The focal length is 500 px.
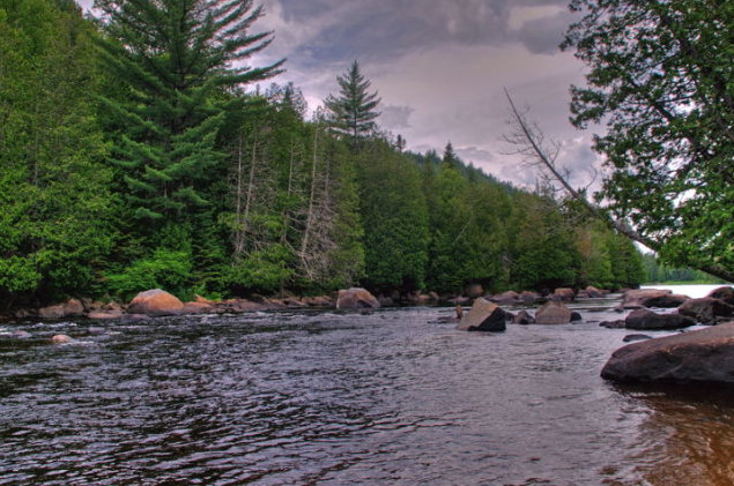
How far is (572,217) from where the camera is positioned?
40.3ft

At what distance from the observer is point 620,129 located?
1137 cm

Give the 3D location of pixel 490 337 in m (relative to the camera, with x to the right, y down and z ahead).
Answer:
(3.95, 3.00, 15.73)

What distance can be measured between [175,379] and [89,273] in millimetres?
19778

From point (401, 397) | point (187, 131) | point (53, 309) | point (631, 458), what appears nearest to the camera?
point (631, 458)

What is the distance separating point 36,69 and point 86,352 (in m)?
19.8

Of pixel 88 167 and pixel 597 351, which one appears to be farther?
pixel 88 167

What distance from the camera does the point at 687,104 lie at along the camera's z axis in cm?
990

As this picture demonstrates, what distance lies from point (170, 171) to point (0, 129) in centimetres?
809

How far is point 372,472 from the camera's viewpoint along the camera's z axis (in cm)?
477

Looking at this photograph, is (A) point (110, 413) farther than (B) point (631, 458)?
Yes

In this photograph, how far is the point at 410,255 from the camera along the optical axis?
170ft

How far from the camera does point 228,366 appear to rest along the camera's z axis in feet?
35.1

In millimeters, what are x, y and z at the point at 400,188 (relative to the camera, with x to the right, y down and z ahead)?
(3630, -5839, 52518)

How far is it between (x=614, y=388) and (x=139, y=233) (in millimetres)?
29066

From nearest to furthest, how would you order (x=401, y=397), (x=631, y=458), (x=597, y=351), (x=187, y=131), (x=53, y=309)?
(x=631, y=458)
(x=401, y=397)
(x=597, y=351)
(x=53, y=309)
(x=187, y=131)

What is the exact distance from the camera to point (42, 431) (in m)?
6.26

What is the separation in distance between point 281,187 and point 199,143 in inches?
398

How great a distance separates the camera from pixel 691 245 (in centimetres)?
897

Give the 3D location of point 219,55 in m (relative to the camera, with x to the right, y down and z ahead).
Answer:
(-9.95, -12.68, 33.55)

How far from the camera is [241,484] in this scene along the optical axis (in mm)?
4555

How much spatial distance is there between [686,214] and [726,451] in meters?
5.64

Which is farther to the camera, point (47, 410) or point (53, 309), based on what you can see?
point (53, 309)
